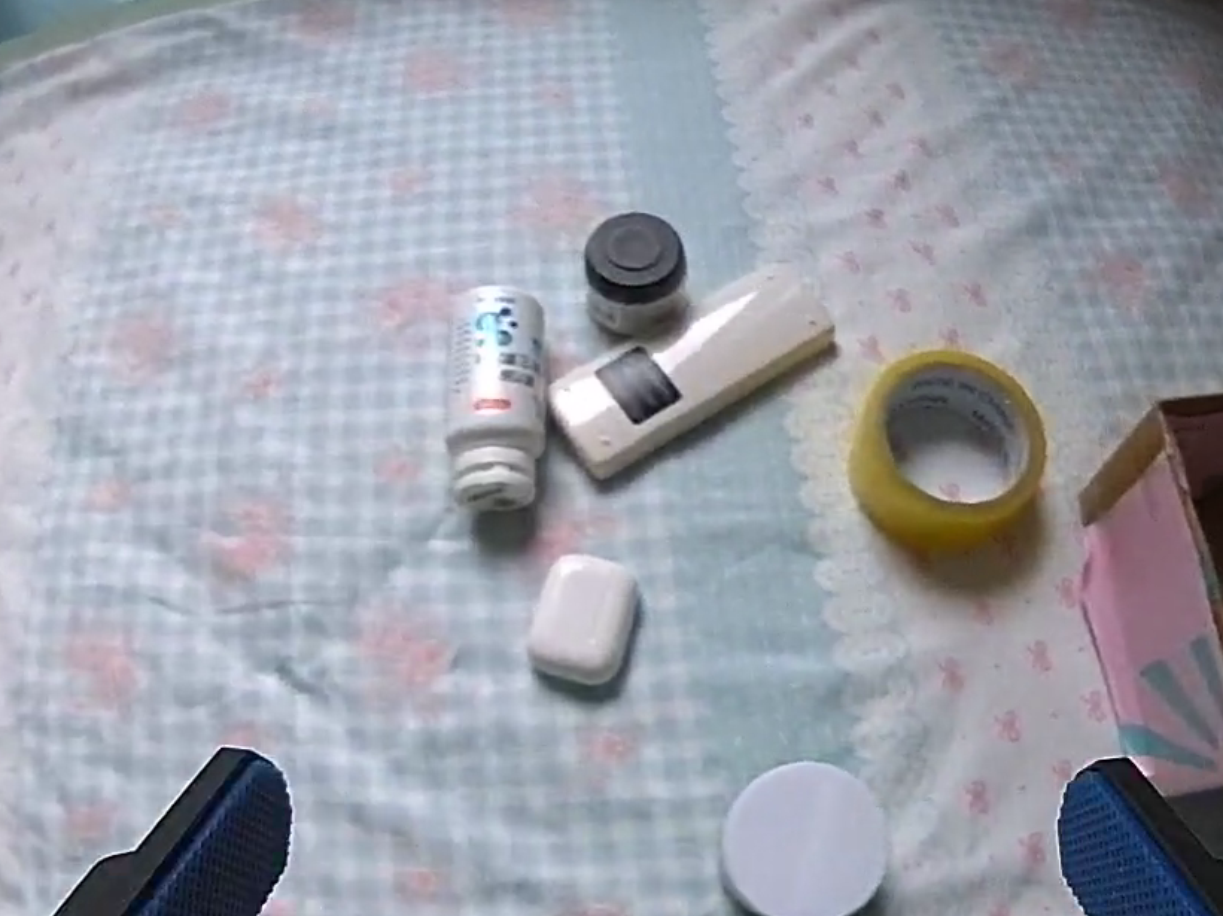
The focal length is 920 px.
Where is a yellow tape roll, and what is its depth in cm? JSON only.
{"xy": [930, 392], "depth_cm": 47.1}
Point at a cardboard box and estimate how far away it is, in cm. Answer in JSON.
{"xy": [1186, 499], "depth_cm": 35.3}
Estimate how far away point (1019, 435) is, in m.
0.447
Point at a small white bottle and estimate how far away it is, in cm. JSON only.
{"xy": [499, 325], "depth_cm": 43.9}
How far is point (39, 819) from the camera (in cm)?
35.8
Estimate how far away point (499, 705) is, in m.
0.406
